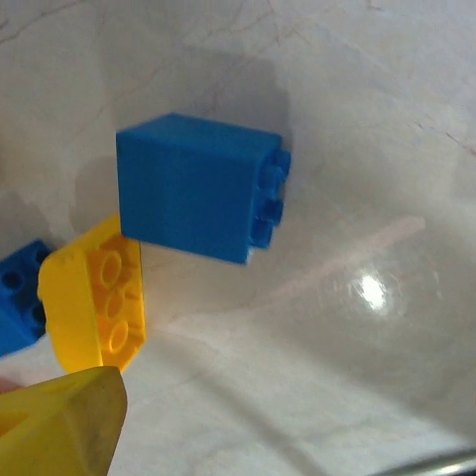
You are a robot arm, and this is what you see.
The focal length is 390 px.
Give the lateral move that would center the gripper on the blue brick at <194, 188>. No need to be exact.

My estimate is 1 in to the left.

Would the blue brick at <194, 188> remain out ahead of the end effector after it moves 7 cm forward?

No

